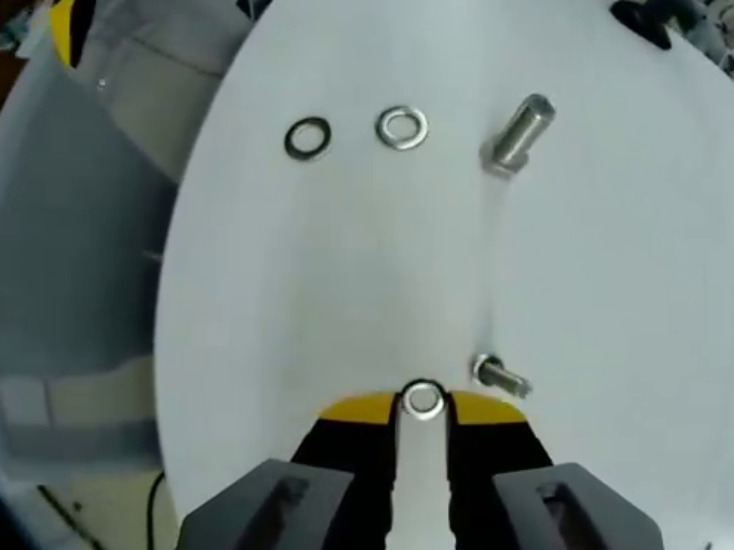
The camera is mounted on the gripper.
Input: What's the z-distance of point (644, 334) from the camera? No need to be exact.
Output: 17 centimetres
Input: Point (518, 124) is how far from the camera? No need to be exact.
Output: 14 centimetres
Input: I want to know how far the small washer at (422, 402) is from the camera. No need to be exact.
Output: 12 centimetres
Input: How far into the scene is point (376, 364), counting from the camera? No need to be exact.
Output: 18 centimetres
Input: Along the viewing direction, how far away is point (315, 120)? No need to be exact.
Output: 20 centimetres
Input: Length of the straight line joining the small washer at (422, 402) and point (376, 364)? No need to be exact.
Output: 6 centimetres
Input: Determine the distance from point (179, 200) to point (315, 120). No need to be exact.
Output: 12 centimetres
